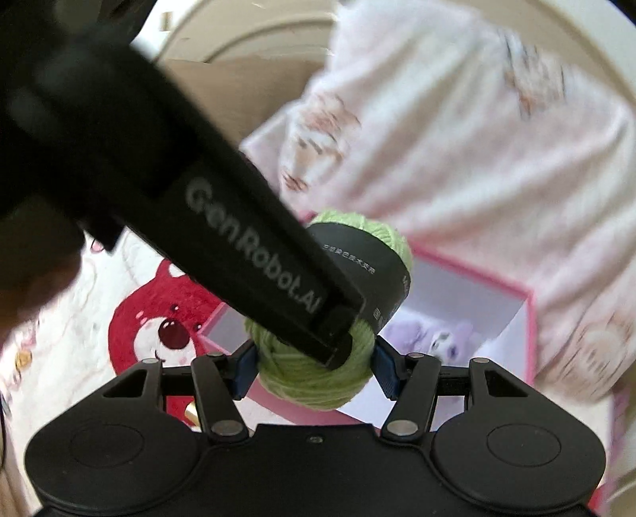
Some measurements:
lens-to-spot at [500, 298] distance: 302 mm
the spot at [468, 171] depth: 300 mm
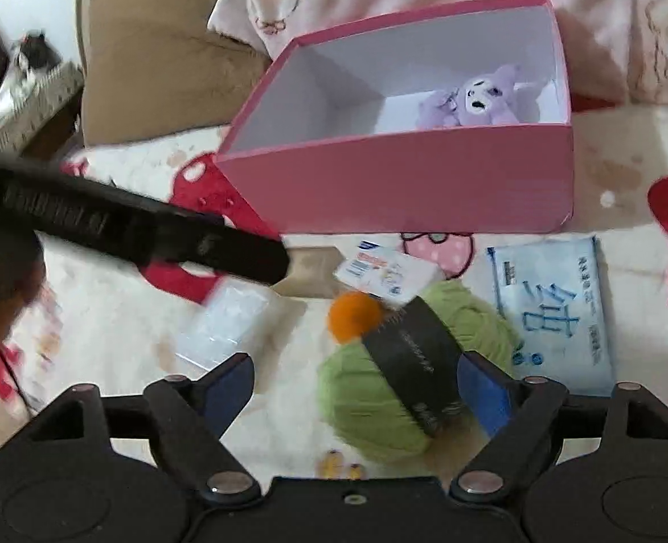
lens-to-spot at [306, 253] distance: 363 mm
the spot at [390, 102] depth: 480 mm
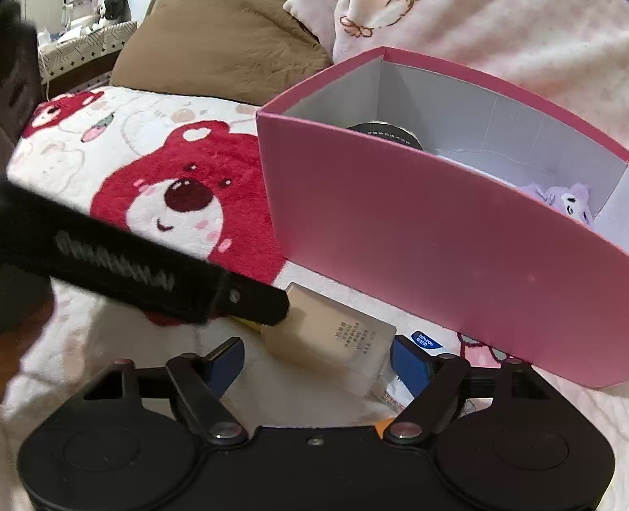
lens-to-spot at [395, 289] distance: 175 mm
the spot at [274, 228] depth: 193 mm
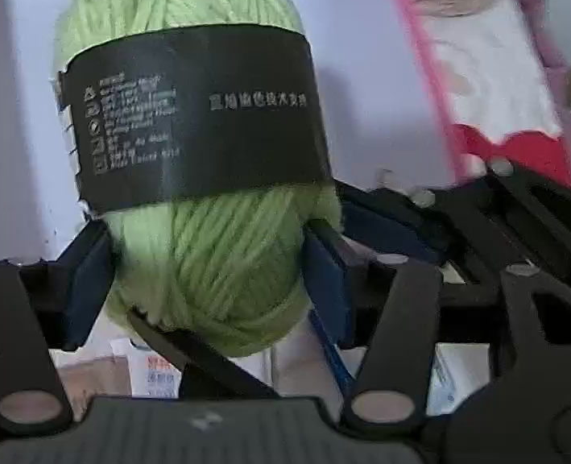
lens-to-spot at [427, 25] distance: 476 mm
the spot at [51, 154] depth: 322 mm
